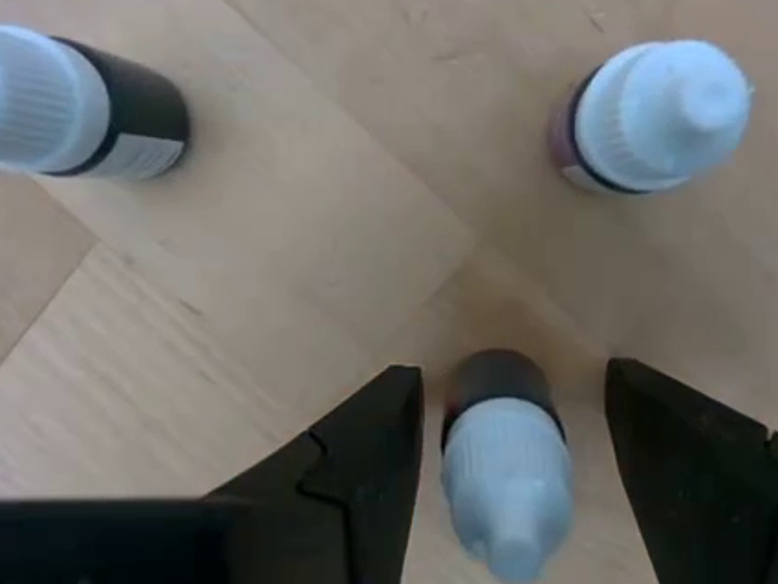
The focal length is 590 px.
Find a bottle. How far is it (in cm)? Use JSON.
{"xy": [4, 94], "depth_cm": 6.3}
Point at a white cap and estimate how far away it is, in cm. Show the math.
Position in the image: (507, 464)
Opposite edges: (446, 493), (570, 487)
Apparent size = √((570 - 446)² + (493 - 487)²) = 124 px
Actual size ≈ 1.5 cm
Distance = focal length · actual size / apparent size = 590 · 1.5 / 124 = 7.1 cm
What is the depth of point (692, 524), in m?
0.076
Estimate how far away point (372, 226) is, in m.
0.106
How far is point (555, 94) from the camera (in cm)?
10.2
